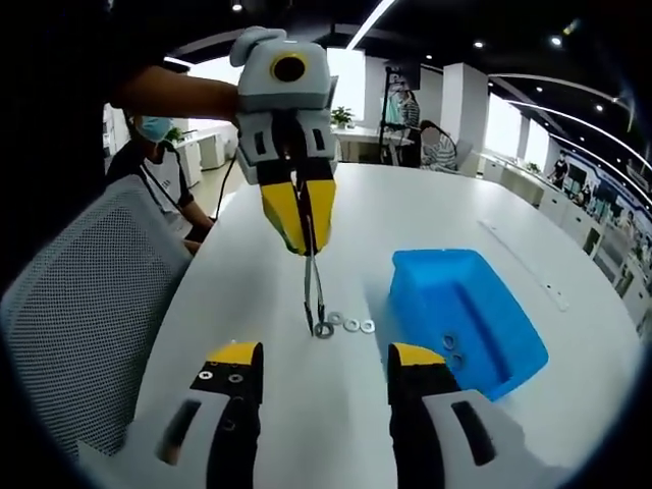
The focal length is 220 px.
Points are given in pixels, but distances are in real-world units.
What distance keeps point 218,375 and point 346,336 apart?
0.14m

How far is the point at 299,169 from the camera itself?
0.14 m

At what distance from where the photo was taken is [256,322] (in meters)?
0.20

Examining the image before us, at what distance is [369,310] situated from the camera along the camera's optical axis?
217 millimetres

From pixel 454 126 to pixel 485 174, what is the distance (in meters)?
1.31

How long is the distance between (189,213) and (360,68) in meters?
4.30

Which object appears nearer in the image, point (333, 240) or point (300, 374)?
point (300, 374)

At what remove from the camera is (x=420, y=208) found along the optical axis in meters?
0.45

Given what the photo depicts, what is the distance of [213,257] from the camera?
0.916 ft

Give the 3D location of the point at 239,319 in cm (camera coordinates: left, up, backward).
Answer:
(8.9, -7.2, -19.9)

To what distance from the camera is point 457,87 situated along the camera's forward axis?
258.9cm

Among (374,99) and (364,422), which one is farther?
(374,99)

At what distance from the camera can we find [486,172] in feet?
8.03

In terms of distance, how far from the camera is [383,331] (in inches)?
7.67

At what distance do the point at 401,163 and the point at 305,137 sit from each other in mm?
2422

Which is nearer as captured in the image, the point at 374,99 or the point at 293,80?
the point at 293,80

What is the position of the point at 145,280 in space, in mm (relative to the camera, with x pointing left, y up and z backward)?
(225, -39, -194)

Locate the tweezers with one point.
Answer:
[310, 280]
